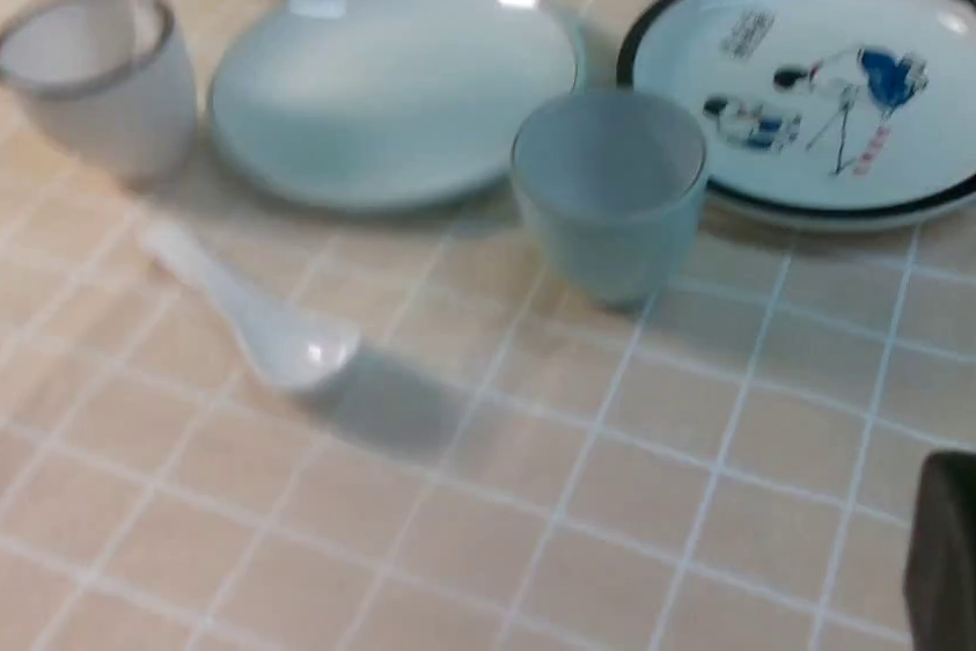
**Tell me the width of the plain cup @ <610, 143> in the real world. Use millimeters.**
That'd be about 68 mm.

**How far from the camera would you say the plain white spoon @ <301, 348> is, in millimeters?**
About 421 mm from the camera.

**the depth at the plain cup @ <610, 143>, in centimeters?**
Depth: 41.7 cm.

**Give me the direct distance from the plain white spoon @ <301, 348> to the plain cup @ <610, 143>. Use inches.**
Best guess: 5.8 in.

